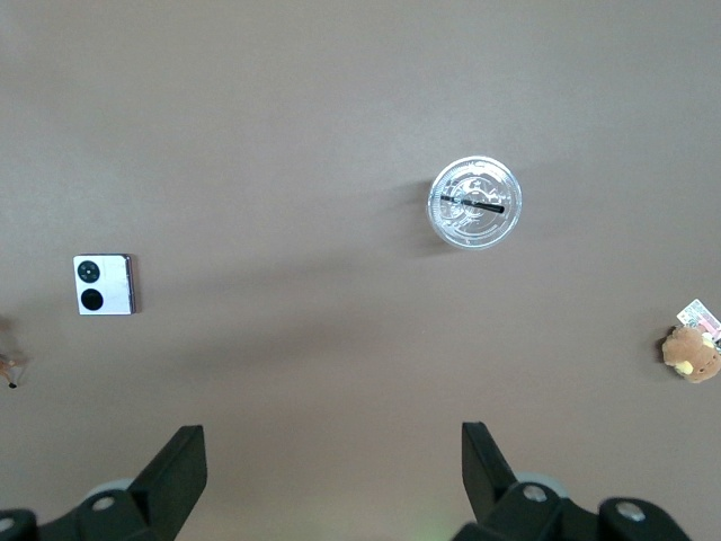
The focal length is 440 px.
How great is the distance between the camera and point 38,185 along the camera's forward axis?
602 mm

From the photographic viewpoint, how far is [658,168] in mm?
581

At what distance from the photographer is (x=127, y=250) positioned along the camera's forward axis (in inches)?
24.25

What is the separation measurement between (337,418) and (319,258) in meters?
0.244

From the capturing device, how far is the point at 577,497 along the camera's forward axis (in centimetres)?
66.8

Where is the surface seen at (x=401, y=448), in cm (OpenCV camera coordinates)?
(5.8, 26.7, 66.0)

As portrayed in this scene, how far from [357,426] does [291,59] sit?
1.726ft

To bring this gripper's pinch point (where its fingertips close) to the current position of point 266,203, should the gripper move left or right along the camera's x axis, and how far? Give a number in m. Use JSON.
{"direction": "left", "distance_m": 0.123}

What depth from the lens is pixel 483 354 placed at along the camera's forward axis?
63.2 centimetres

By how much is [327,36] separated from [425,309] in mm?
388

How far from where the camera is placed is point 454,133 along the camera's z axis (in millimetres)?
579

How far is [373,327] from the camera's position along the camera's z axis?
629 mm

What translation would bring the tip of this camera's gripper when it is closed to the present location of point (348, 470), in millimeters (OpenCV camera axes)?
(-12, 245, 505)

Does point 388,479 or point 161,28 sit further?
point 388,479

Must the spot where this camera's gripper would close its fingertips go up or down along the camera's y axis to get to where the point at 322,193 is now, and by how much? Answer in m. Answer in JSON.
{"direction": "up", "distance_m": 0.168}

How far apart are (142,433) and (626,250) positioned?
761mm

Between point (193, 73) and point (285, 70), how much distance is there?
0.405 feet

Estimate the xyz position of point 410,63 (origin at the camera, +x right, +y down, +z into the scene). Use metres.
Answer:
(0.062, -0.272, 0.565)

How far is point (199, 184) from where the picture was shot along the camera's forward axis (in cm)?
59.8

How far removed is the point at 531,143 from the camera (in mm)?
580

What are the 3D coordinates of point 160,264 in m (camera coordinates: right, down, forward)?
(-0.289, -0.011, 0.618)

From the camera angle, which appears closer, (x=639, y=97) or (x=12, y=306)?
(x=639, y=97)

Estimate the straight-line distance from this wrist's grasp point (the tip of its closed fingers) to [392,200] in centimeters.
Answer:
46.4

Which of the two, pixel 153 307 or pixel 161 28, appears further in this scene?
pixel 153 307

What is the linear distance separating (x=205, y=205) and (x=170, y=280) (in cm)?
12.0

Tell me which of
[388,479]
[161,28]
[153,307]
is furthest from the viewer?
[388,479]

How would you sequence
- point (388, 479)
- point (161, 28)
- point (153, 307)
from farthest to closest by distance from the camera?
point (388, 479) → point (153, 307) → point (161, 28)
